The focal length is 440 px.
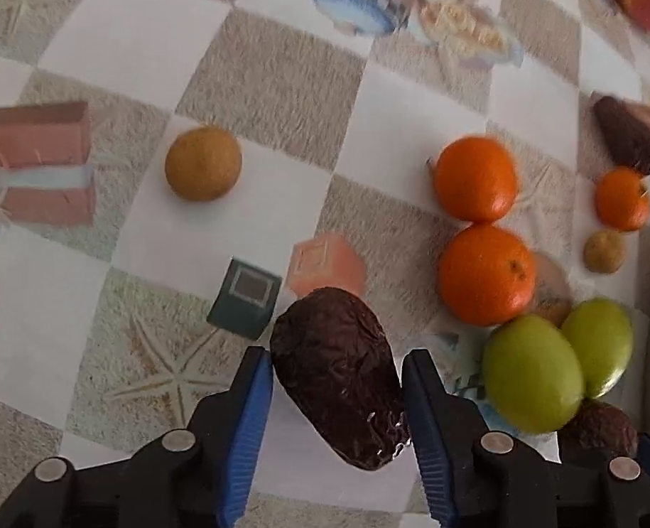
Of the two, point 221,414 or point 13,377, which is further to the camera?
point 13,377

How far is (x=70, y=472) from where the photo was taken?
0.07 meters

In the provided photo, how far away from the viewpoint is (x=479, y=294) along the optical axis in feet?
0.49

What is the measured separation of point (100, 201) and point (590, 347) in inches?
7.93

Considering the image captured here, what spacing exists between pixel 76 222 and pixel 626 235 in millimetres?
281

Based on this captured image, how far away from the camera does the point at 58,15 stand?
13.9 cm

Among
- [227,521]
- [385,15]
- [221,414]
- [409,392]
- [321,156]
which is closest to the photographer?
[227,521]

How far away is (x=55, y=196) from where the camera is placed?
0.435 feet

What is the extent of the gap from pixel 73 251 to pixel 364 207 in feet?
0.36

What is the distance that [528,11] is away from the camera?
0.712 ft

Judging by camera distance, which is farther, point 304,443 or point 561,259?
point 561,259

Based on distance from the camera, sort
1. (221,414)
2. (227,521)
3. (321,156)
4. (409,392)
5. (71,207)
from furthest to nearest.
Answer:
(321,156) > (71,207) > (409,392) > (221,414) > (227,521)

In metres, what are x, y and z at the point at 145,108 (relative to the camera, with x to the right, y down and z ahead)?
(-0.068, -0.058, 0.147)

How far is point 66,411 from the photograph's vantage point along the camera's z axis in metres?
0.12

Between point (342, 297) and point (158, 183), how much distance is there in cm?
7.7

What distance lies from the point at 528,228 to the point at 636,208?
69 millimetres

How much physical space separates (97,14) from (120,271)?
0.11 m

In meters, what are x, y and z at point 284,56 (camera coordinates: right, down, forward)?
(-0.017, -0.086, 0.167)

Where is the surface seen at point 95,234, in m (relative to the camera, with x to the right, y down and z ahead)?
(-0.079, -0.009, 0.136)

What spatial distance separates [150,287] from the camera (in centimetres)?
14.0

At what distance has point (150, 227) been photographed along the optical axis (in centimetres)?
14.2

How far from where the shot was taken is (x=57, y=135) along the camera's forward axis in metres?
0.14

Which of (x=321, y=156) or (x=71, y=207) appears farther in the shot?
(x=321, y=156)
